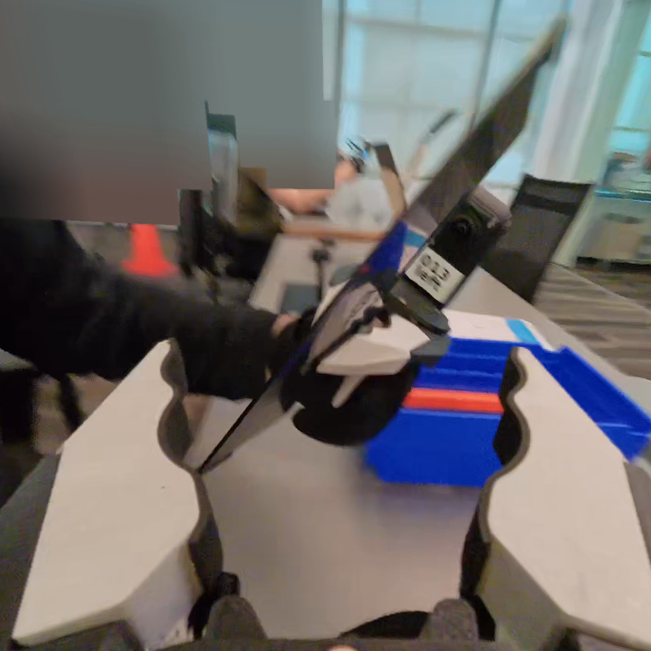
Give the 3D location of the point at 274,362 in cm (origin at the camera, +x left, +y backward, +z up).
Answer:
(4.5, -38.4, -3.6)

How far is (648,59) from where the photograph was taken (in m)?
4.507

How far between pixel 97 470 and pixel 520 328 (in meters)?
1.048

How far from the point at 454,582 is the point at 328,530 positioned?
123 mm

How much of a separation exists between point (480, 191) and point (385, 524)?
306 mm

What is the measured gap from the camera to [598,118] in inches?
181.92

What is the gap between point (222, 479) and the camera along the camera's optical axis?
44.7 cm

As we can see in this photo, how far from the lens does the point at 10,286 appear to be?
35.8 cm

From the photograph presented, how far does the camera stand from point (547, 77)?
4792 millimetres

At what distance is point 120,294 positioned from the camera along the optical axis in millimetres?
407

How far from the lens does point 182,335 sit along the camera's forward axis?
1.331 feet

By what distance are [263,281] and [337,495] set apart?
0.863m

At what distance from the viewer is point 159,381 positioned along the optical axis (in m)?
0.108

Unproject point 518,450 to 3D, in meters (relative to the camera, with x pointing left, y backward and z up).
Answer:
(-0.041, -0.086, -0.027)

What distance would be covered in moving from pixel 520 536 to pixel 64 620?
0.225 feet

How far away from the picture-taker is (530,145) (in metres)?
5.047

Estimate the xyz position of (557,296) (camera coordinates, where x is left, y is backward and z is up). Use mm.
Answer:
(-2103, -3840, 231)
